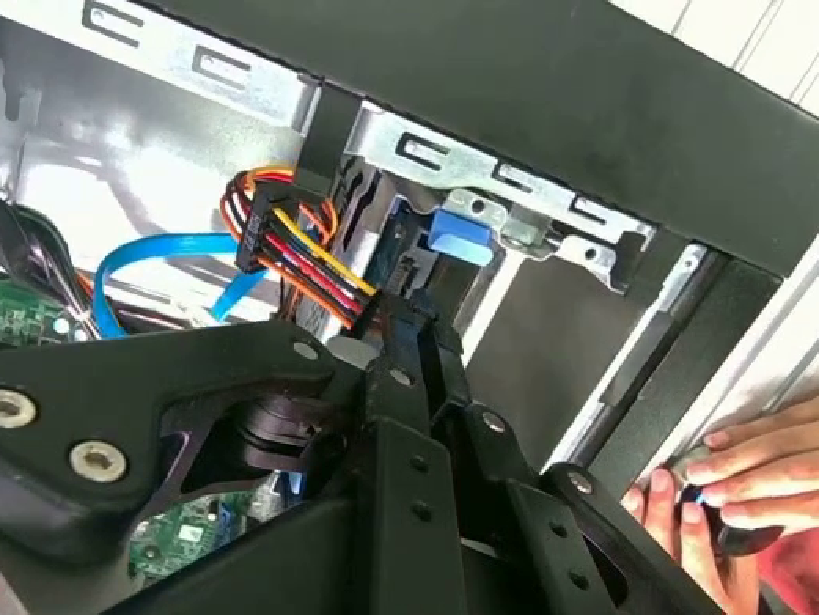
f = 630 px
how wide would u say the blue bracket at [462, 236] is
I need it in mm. 11 millimeters
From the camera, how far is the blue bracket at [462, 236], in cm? 16.3 centimeters
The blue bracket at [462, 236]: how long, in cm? 1.7 centimeters
